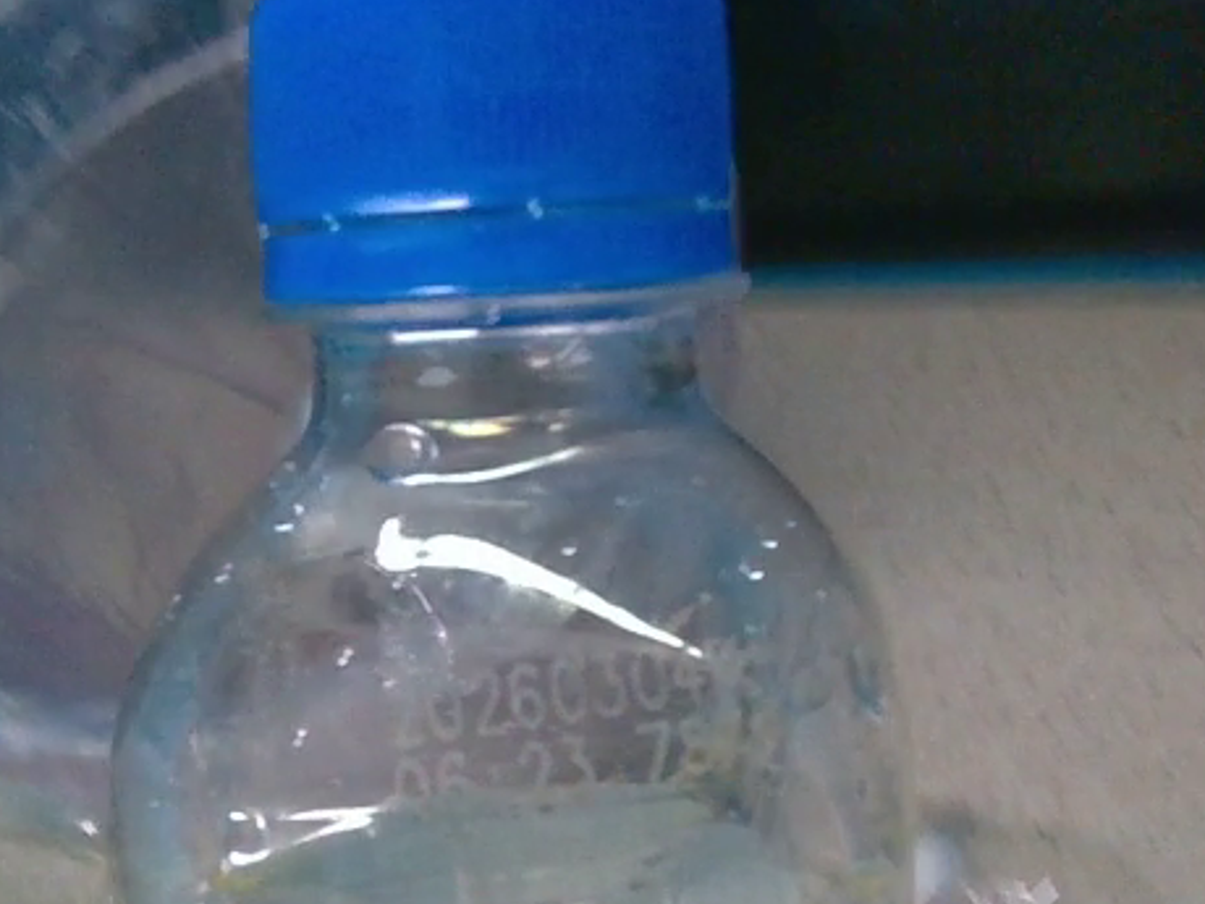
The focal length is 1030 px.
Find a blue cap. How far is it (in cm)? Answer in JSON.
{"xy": [472, 132], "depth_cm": 6.1}
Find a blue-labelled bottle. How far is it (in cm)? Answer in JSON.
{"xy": [514, 795], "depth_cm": 6.3}
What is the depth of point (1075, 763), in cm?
43.1
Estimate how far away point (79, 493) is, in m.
0.376
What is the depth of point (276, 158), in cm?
6.6
